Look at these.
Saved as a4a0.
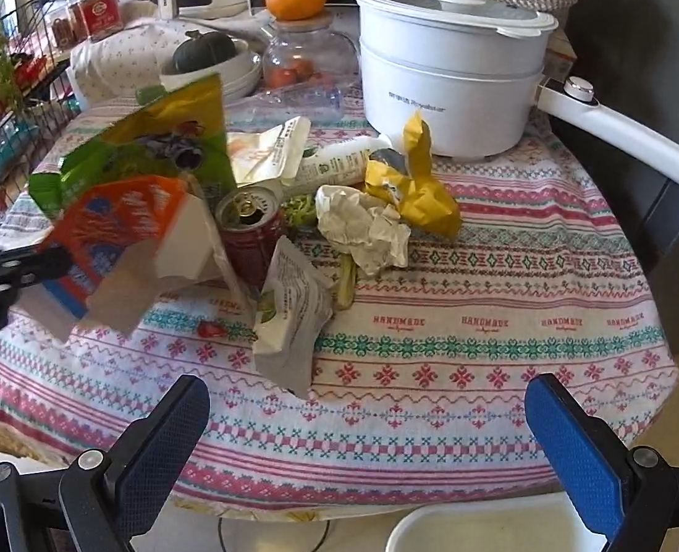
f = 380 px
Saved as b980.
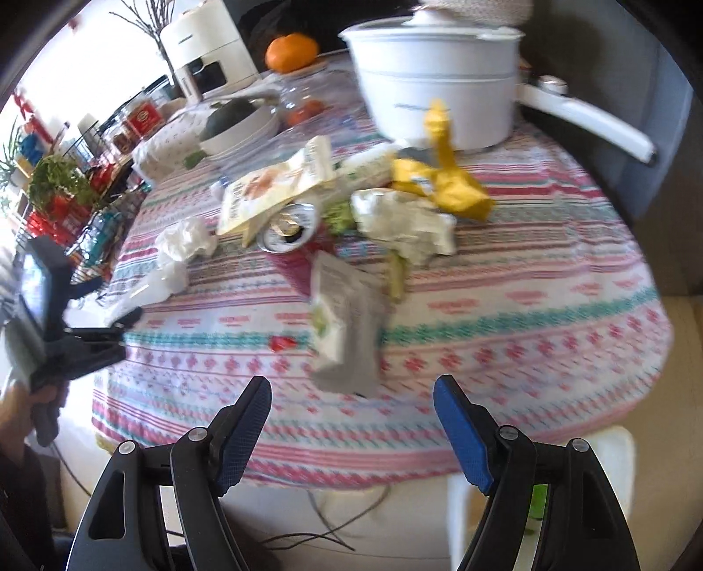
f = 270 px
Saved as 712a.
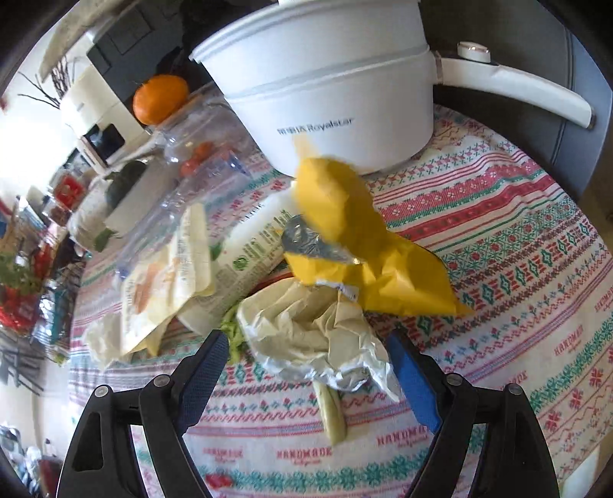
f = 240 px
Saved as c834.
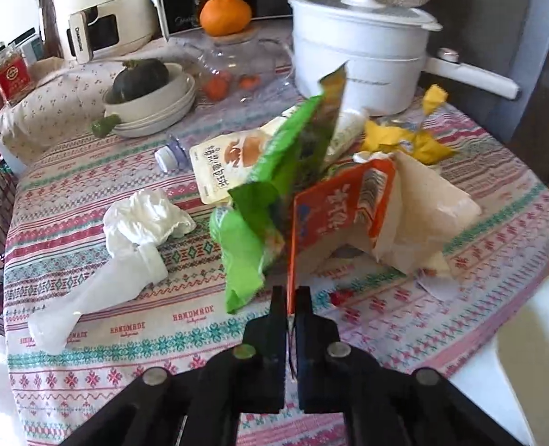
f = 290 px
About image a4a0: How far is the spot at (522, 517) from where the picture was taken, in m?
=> 0.288
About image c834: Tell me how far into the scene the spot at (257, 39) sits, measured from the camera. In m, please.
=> 0.399
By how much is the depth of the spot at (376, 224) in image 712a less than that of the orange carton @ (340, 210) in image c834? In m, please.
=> 0.064
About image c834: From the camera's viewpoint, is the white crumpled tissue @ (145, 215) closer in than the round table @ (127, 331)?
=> No
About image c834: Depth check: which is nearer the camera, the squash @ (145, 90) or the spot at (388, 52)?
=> spot at (388, 52)
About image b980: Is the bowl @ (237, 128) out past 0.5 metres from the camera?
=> No
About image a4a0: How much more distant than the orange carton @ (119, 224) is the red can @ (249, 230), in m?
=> 0.041
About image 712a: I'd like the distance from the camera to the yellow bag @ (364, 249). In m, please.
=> 0.089
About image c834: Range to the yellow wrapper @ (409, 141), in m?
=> 0.290
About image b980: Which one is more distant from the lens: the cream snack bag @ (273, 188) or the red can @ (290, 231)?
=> cream snack bag
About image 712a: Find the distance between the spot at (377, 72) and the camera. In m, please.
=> 0.117
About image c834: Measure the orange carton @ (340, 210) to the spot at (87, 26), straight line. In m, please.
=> 0.594
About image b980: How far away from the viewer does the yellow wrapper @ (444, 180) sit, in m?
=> 0.199
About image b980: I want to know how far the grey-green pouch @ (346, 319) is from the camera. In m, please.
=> 0.179
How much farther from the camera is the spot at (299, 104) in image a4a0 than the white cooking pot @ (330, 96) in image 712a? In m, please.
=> 0.344
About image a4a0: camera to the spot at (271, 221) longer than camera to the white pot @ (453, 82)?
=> No
